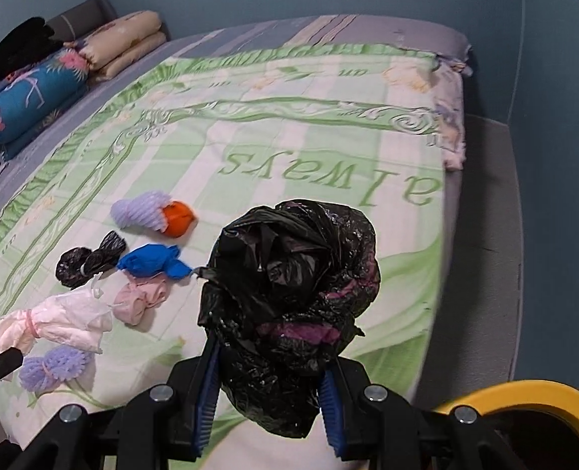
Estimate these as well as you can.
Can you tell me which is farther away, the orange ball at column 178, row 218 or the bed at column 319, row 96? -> Of the orange ball at column 178, row 218 and the bed at column 319, row 96, the more distant from the viewpoint is the bed.
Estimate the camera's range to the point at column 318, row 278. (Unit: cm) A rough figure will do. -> Looking through the camera, the point at column 318, row 278 is about 9 centimetres away.
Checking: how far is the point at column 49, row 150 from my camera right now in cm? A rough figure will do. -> Judging by eye, the point at column 49, row 150 is 88 centimetres from the camera.
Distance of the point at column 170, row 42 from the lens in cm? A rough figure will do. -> Looking through the camera, the point at column 170, row 42 is about 166 centimetres away.
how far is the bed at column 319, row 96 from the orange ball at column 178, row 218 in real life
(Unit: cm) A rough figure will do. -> The straight-line distance between the orange ball at column 178, row 218 and the bed at column 319, row 96 is 38 centimetres.
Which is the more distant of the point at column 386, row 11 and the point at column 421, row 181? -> Of the two, the point at column 386, row 11 and the point at column 421, row 181, the farther is the point at column 386, row 11.
